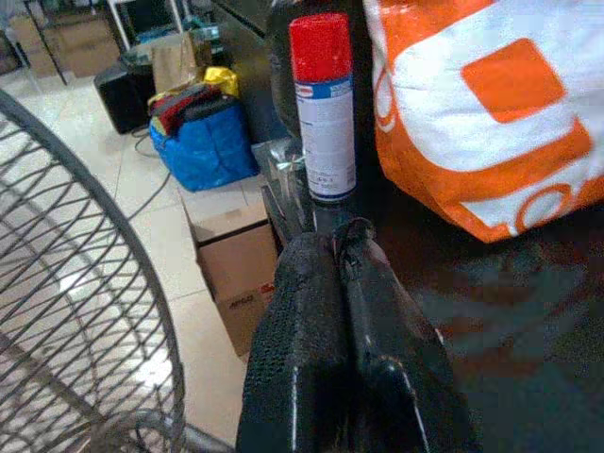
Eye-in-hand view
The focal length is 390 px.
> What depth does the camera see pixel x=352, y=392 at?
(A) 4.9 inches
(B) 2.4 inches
B
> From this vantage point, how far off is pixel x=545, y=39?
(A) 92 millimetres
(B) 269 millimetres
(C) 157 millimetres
B
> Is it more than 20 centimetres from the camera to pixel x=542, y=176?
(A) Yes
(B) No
A
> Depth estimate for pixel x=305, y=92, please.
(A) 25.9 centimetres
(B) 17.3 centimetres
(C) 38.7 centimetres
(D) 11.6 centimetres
C
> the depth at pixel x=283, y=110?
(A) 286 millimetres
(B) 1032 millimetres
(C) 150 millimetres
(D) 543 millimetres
D
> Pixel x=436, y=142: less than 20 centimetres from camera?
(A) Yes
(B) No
B
